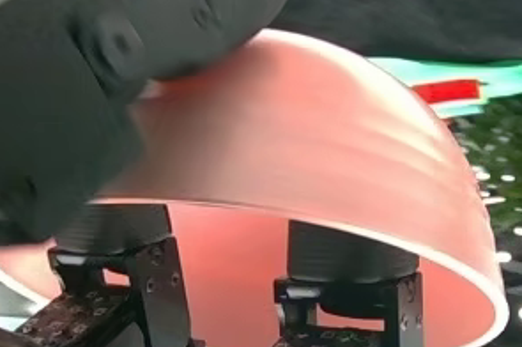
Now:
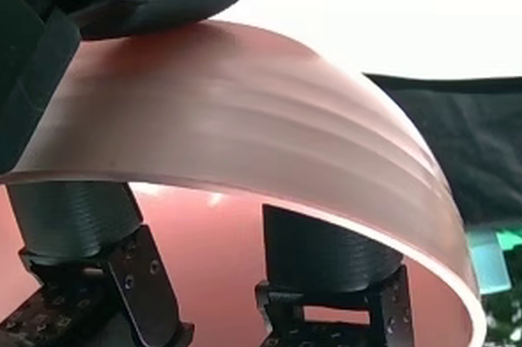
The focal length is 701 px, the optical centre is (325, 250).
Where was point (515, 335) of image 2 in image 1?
out of view
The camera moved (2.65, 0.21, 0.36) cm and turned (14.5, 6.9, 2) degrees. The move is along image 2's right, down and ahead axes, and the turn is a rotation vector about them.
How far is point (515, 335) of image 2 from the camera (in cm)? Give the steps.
In image 1: out of view, so can't triangulate
Depth by eye ≈ 391.0 cm
